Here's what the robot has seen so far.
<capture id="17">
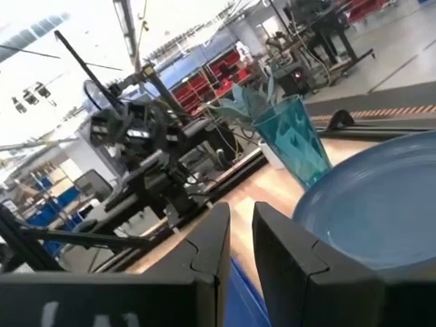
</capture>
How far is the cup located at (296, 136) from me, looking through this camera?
It's 0.486 m away.
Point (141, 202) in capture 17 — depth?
Approximately 1.273 m.
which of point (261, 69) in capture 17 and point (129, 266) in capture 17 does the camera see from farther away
The farther one is point (261, 69) in capture 17.
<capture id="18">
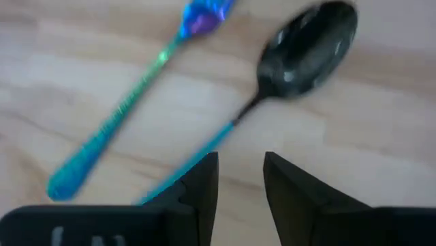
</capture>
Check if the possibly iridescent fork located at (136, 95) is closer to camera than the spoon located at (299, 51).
no
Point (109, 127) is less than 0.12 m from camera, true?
no
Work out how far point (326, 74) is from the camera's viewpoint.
Maybe 0.134 m.
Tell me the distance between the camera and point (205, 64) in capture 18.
Its depth is about 0.154 m.
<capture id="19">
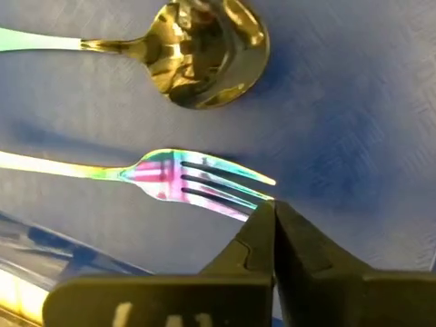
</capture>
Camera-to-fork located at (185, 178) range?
Looks like 0.133 m.
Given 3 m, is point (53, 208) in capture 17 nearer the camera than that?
no
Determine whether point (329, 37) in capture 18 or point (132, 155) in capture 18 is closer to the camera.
Point (329, 37) in capture 18, by the look of it.
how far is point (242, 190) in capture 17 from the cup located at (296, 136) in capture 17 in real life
I'd say 0.278 m.
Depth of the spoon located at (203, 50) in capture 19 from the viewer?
I'd estimate 0.108 m.
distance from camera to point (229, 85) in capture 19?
Somewhere near 0.109 m.
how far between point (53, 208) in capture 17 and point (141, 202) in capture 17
They're about 3.785 m apart.
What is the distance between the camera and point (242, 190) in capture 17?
Roughly 0.730 m from the viewpoint.
